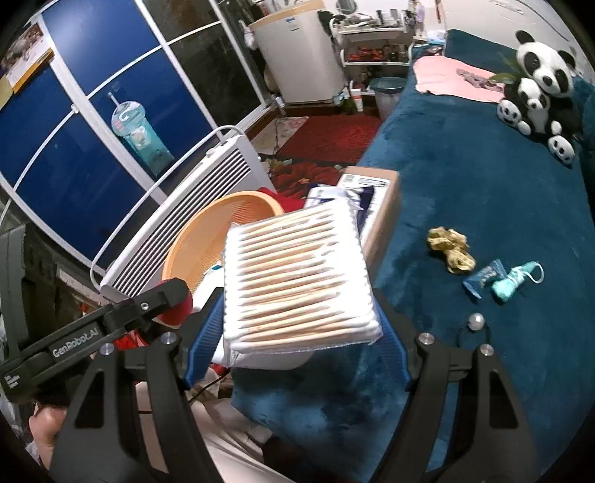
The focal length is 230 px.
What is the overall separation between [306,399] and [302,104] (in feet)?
6.153

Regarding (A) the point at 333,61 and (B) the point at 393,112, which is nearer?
(B) the point at 393,112

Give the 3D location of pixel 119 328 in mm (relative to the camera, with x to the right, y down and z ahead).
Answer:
(-86, 45, 83)

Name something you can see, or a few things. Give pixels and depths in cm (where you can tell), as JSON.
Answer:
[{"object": "basket", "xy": [197, 238], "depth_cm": 48.4}, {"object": "teal blanket", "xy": [483, 193], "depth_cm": 31.3}, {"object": "rolled teal mask", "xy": [510, 282]}, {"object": "pink cloth", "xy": [446, 80], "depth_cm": 61.0}, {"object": "blue packet", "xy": [480, 281], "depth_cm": 22.8}, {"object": "yellow scrunchie", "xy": [450, 249], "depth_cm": 26.5}]

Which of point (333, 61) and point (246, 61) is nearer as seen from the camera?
point (333, 61)

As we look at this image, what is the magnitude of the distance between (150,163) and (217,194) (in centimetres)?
77.9

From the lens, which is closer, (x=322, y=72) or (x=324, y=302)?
(x=324, y=302)

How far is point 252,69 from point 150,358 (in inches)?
83.27

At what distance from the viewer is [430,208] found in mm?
337

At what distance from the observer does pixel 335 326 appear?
0.086 meters

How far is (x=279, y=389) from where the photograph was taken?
26.7 cm

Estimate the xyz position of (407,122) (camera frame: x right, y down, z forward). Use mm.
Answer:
(308, -315, 508)

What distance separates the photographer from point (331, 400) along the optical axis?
0.233 meters

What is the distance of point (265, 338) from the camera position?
9.1 cm

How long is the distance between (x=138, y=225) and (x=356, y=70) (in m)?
1.951

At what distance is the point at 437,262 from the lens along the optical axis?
28.2 cm

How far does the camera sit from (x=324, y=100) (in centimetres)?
148.8

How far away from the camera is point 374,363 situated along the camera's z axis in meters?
0.241
